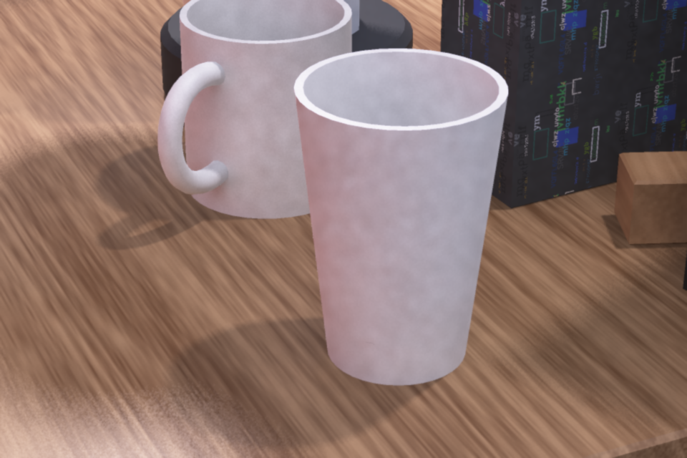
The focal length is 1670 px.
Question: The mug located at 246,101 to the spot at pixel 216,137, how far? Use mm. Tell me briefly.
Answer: Approximately 24 mm.

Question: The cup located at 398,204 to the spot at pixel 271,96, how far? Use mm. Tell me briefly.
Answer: Approximately 150 mm.

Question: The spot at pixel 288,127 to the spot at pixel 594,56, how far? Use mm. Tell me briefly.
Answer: Approximately 135 mm.

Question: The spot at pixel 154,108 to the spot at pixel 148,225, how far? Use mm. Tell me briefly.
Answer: Approximately 128 mm.

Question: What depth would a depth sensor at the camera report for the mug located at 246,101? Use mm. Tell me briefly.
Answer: It's 693 mm away.

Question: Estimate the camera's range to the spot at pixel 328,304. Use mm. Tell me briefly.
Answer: 598 mm or so.

